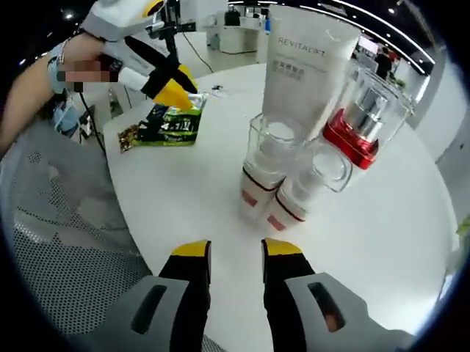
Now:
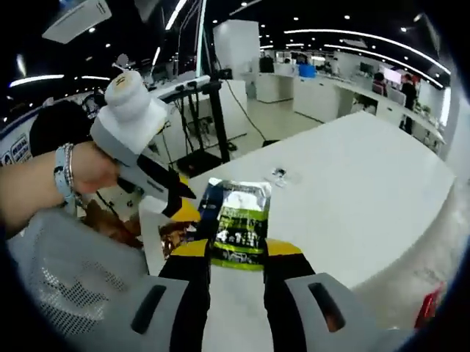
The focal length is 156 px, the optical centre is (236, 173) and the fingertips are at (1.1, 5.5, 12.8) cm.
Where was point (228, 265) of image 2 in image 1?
[168, 145]
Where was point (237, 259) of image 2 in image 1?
[175, 140]
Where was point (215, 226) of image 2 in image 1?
[161, 122]
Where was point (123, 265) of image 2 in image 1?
[87, 163]
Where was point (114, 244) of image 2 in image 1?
[82, 148]
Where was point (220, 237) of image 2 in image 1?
[164, 127]
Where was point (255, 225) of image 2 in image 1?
[191, 117]
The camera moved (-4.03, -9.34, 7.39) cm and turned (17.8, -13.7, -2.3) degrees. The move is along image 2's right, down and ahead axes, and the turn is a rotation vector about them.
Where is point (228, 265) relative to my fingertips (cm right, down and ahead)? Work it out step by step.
In image 1: (168, 145)
Lens distortion: too large to triangulate
Estimated depth ≈ 17.5 cm
Right of the camera ≈ -1.1 cm
Down from the camera ≈ 12.0 cm
Offset = (right, down, depth) - fingertips = (-1.1, 12.0, 17.5) - (1.1, 5.5, 12.8) = (-2.2, 6.5, 4.7) cm
Would the fingertips close on that exact spot? no
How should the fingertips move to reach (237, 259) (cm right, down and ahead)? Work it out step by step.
In image 1: (175, 140)
Lens distortion: too large to triangulate
Estimated depth ≈ 18.0 cm
Right of the camera ≈ 0.2 cm
Down from the camera ≈ 11.3 cm
Offset = (right, down, depth) - fingertips = (0.2, 11.3, 18.0) - (1.1, 5.5, 12.8) = (-0.9, 5.8, 5.2) cm
Would the fingertips close on that exact spot? no
